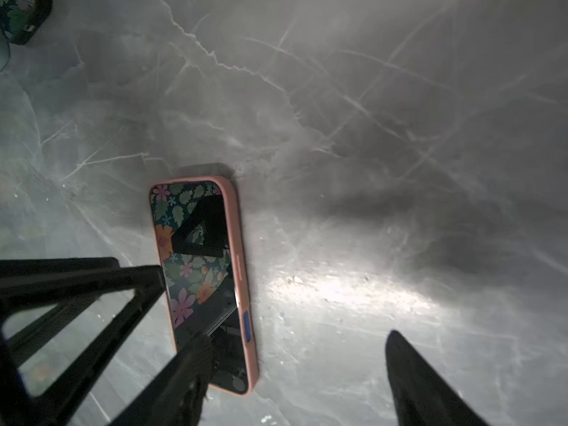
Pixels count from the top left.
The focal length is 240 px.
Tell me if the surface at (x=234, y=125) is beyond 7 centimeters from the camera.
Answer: yes
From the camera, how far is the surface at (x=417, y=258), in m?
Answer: 0.121 meters
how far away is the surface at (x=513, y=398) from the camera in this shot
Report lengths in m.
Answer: 0.115 meters
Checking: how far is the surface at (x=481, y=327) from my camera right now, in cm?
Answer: 11.5 centimeters
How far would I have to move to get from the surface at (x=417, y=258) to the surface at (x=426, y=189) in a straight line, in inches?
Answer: 1.3 inches
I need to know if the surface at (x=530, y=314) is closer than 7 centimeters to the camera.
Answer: no
